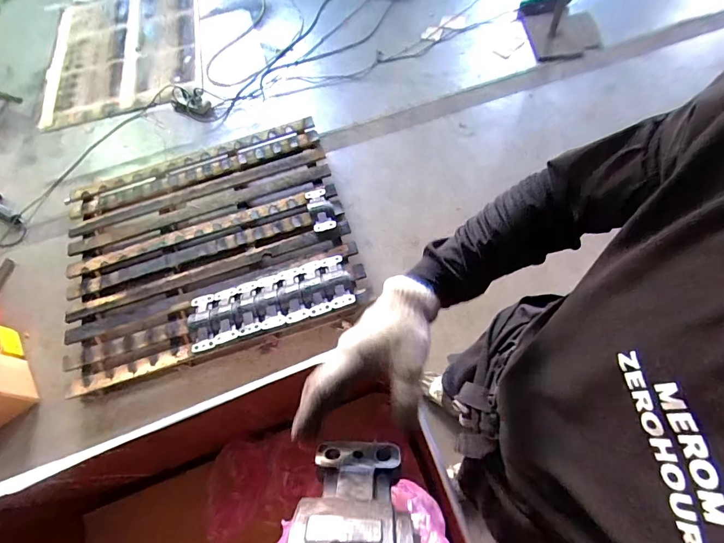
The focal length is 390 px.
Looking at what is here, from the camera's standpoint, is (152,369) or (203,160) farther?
(203,160)

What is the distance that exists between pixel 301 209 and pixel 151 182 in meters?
0.63

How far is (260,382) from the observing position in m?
0.73

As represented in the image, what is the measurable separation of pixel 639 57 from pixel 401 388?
1825mm

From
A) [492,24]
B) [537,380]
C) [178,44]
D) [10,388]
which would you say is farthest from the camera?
[178,44]

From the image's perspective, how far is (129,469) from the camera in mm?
983

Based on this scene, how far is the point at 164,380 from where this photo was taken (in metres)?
1.36

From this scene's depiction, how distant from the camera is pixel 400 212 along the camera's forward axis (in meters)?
1.48

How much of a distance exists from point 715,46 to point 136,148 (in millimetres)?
2284

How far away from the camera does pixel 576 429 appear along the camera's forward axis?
0.33 metres

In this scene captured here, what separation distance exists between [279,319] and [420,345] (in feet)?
3.10

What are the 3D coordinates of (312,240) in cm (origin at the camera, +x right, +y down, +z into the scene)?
(-18.0, -11.4, 140.5)

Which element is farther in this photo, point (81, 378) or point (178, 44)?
point (178, 44)

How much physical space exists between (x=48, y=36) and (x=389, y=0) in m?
1.59

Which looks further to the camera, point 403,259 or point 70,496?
point 403,259

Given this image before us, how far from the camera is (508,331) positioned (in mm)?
567

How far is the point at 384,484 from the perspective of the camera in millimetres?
349

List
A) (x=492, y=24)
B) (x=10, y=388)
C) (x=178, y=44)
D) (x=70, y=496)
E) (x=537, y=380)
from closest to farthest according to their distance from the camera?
(x=537, y=380), (x=70, y=496), (x=10, y=388), (x=492, y=24), (x=178, y=44)

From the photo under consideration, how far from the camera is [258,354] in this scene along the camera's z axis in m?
1.40

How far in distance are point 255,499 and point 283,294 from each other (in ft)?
1.92

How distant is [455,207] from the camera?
1407 mm

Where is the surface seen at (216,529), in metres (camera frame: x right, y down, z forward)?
(-0.365, 0.650, 0.980)

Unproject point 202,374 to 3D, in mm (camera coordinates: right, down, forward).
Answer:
(-564, 362, 1373)
